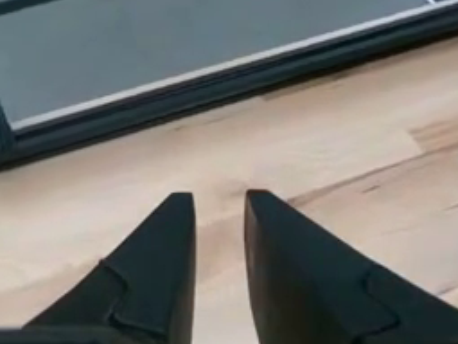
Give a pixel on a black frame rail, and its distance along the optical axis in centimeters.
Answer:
(135,111), 43.9 centimeters

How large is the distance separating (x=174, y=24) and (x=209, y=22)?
0.358 ft

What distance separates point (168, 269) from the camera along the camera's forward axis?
0.075 m

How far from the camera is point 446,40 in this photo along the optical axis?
1.639ft

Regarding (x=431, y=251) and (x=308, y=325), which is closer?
(x=308, y=325)

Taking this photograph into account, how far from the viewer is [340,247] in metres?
0.084

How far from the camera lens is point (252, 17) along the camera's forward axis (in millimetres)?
1835

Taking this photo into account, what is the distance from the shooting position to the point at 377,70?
47.8cm

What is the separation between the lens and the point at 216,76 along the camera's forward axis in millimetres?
459

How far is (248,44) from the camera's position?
175.8cm

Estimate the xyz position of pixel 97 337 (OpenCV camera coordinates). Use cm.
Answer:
(-0.8, 1.0, 3.7)

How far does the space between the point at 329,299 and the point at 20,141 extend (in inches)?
15.37

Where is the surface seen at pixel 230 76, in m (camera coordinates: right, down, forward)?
(0.001, -0.076, 0.458)

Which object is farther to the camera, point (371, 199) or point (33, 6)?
point (33, 6)

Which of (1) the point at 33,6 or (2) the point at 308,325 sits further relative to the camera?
(1) the point at 33,6

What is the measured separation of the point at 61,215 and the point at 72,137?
63 mm

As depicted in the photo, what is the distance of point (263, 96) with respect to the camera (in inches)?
18.17

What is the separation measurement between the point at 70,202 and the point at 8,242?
5.0 cm
